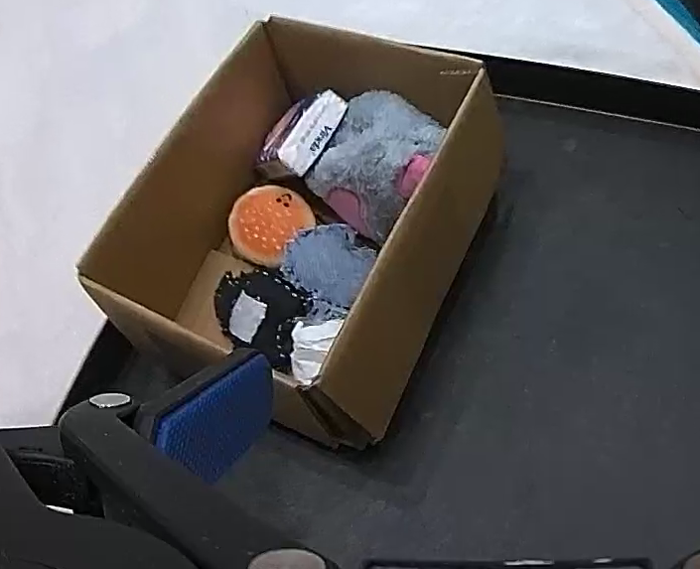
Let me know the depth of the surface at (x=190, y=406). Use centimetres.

around 10.5cm

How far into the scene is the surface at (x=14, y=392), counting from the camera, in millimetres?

around 467mm

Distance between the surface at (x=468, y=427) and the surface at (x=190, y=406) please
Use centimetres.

around 29.8cm

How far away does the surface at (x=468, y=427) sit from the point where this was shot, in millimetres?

around 385mm

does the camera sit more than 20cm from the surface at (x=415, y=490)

yes

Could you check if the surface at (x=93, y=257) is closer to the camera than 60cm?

yes

